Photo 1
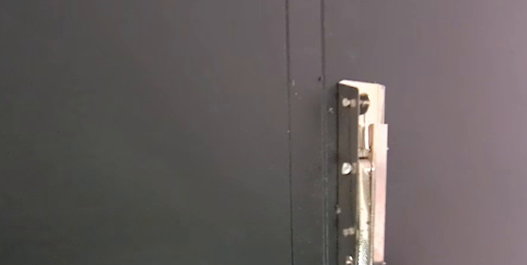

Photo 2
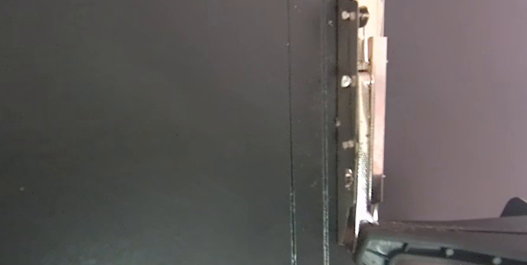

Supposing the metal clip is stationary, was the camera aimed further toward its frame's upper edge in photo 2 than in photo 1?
No
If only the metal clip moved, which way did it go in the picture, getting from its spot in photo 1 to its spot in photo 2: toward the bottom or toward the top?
Toward the top
